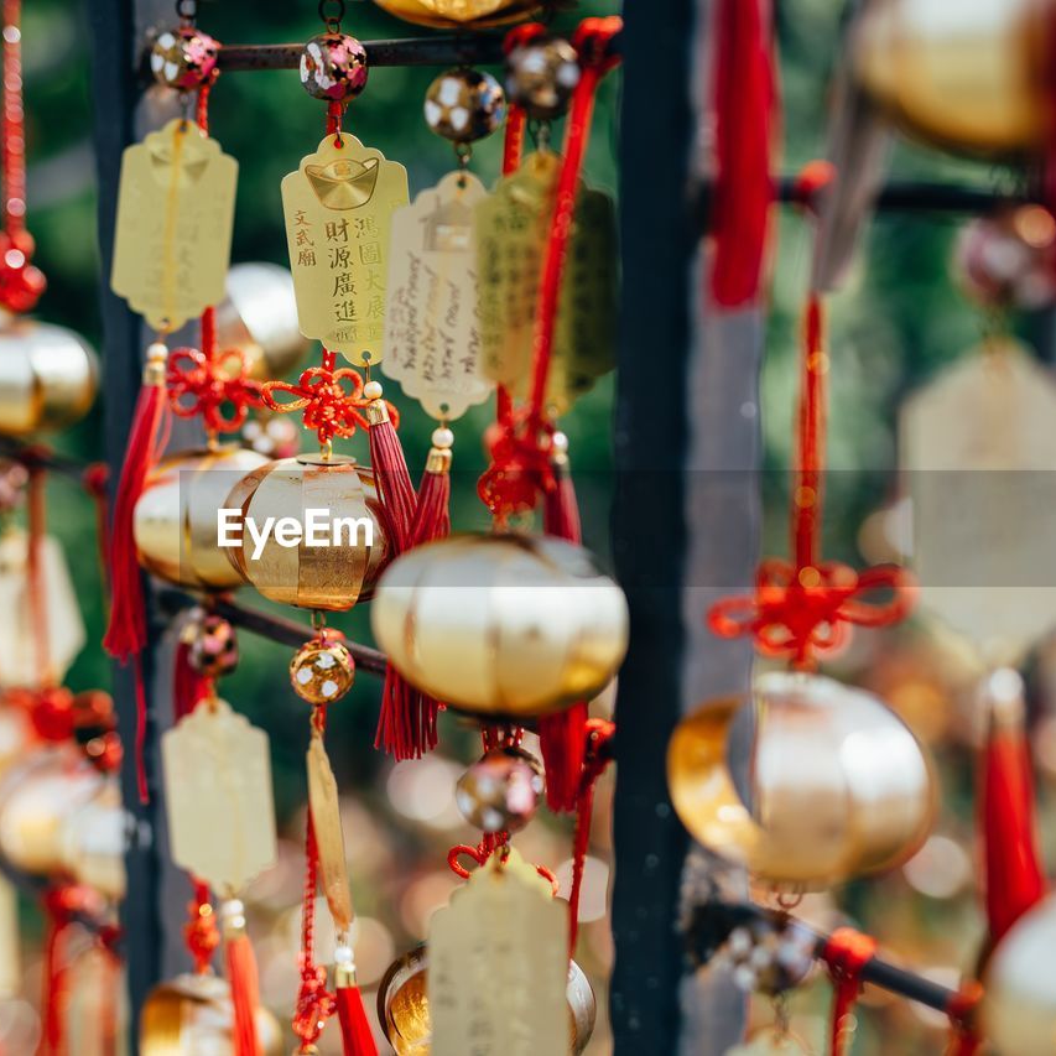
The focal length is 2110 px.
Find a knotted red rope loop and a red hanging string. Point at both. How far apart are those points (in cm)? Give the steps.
Knotted red rope loop: pixel (812, 608), depth ~ 44.7 cm
Red hanging string: pixel (1007, 820), depth ~ 42.0 cm
Gap across the image ~ 5.3 cm
Depth gap = 44.7 - 42.0 = 2.7 cm
Total distance = sqrt(gap across the image**2 + depth gap**2) = sqrt(5.3**2 + 2.7**2) = 5.9 cm
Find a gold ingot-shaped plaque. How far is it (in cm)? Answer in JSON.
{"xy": [999, 497], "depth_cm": 40.2}
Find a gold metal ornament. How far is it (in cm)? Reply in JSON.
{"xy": [804, 783], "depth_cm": 42.4}
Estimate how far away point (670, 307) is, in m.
0.442
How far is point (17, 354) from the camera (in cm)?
65.8
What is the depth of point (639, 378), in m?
0.447
